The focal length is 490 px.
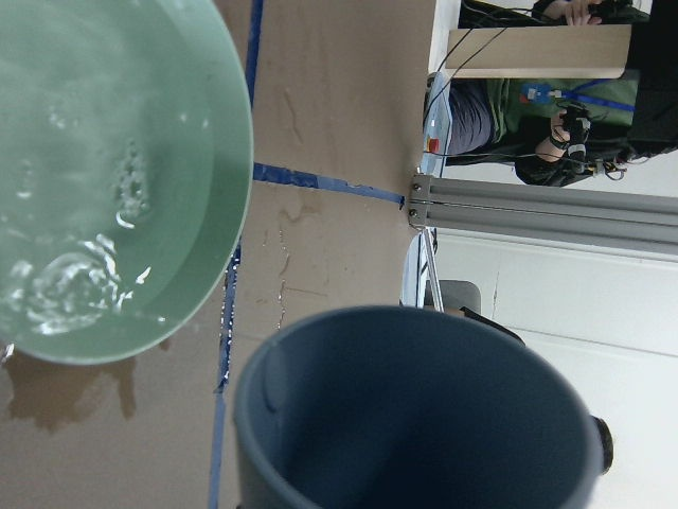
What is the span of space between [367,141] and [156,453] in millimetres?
315

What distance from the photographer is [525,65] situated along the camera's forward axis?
3.741ft

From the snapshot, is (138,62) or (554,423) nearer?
(554,423)

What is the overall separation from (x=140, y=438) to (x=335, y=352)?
0.137 meters

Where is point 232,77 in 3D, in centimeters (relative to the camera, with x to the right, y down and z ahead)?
(-4.0, -6.5, 18.3)

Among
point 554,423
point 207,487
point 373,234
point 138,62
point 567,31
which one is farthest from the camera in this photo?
point 567,31

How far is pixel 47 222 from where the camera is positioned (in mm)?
156

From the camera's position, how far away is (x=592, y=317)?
230.0 cm

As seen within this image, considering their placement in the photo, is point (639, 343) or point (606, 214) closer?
point (606, 214)

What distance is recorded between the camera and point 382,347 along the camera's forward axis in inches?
5.41

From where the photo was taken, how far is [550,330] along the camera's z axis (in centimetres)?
237.1

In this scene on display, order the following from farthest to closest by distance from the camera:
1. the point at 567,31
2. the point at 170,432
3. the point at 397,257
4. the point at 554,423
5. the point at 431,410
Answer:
the point at 567,31
the point at 397,257
the point at 170,432
the point at 431,410
the point at 554,423

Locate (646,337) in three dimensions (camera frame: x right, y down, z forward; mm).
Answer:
(1394, 386, 2224)

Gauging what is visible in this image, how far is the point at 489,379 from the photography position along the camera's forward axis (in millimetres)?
128

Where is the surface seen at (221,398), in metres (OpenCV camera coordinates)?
(-0.068, 0.083, 0.281)

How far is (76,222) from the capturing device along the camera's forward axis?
0.546 feet

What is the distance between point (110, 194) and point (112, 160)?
0.040 ft

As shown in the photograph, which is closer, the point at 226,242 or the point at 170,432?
the point at 226,242

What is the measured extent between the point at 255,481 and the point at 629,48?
1.269 meters

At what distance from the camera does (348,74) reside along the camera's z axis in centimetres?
39.1

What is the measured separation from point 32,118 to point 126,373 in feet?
0.362

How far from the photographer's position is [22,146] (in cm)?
14.7

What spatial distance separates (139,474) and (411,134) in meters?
0.475
